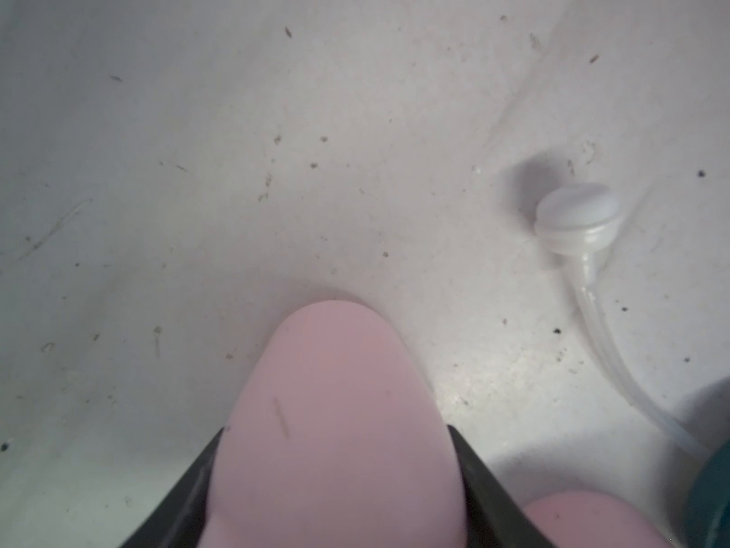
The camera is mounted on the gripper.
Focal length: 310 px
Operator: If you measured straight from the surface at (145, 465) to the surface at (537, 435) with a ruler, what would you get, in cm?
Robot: 13.2
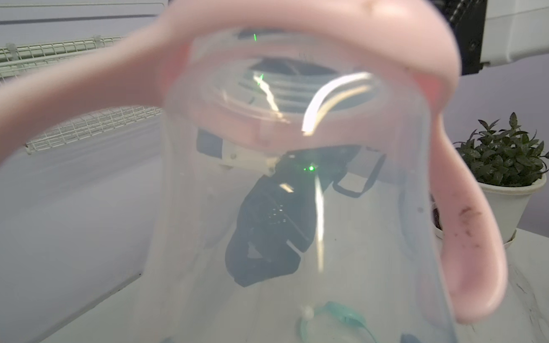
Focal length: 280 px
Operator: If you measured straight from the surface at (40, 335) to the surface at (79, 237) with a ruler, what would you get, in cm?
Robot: 16.5
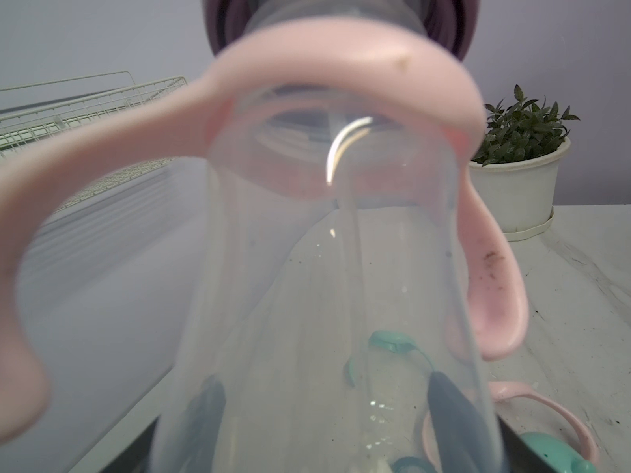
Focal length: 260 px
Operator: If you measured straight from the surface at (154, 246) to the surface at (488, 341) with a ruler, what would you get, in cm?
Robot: 54.7
